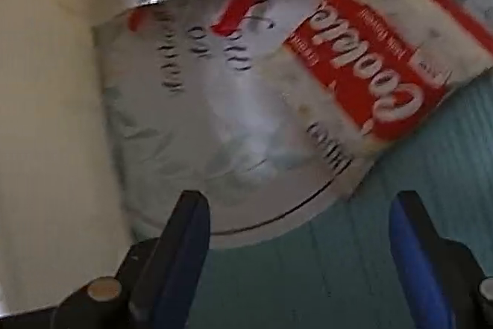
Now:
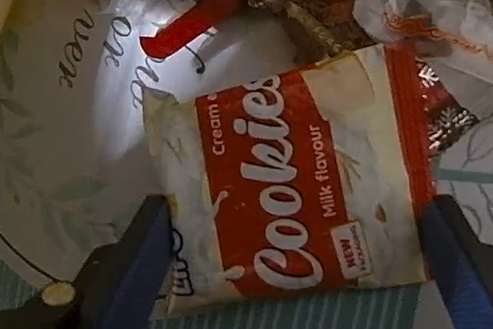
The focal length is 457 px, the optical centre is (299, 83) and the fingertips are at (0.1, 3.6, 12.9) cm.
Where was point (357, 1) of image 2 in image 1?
out of view
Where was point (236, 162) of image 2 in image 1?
[328, 61]
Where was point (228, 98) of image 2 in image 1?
[302, 29]
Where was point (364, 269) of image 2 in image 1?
[445, 73]
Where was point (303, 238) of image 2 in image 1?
[395, 78]
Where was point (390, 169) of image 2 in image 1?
[424, 5]
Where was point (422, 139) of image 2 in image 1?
out of view
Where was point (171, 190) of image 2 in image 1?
[300, 103]
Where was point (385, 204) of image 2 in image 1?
[433, 25]
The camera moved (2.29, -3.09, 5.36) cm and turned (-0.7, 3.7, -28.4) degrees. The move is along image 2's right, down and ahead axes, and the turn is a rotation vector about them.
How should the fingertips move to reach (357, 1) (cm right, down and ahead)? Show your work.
Same point in image 1: out of view, so can't triangulate
Depth by eye ≈ 13.7 cm
Right of the camera = (x − centre x) × depth ÷ focal length = (357 − 299) × 13.7 ÷ 457 = 1.7 cm
Down from the camera = (y − centre y) × depth ÷ focal length = (1 − 83) × 13.7 ÷ 457 = -2.5 cm
From the fingertips = (right, down, depth) − fingertips = (1.7, -2.5, 13.7) − (0.1, 3.6, 12.9) = (1.6, -6.1, 0.8) cm
Between the fingers? no
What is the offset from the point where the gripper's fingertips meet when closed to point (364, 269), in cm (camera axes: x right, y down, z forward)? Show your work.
Same point in image 1: (445, 73)
Lens distortion: significant, but it mostly cancels in the depth
With the camera's turn undone = (445, 73) rotated by (0.7, -3.7, 28.4) degrees = (403, 130)
Parallax in y = 130 − 269 = -139 px
Pixels from centre = 130 − 83 = 47 px
Depth = (focal length × move down − pixels from centre × move ahead) ÷ parallax = (457 × (-3.09) − 47 × 5.36) ÷ (-139) = (-1412.13 − 251.92) ÷ (-139) = -1664.05 ÷ (-139) = 12.0 cm
Right of the camera ≈ 1.8 cm
Down from the camera ≈ 5.2 cm
From the fingertips = (right, down, depth) − fingertips = (1.8, 5.2, 12.0) − (0.1, 3.6, 12.9) = (1.7, 1.6, -0.9) cm
Between the fingers? maybe
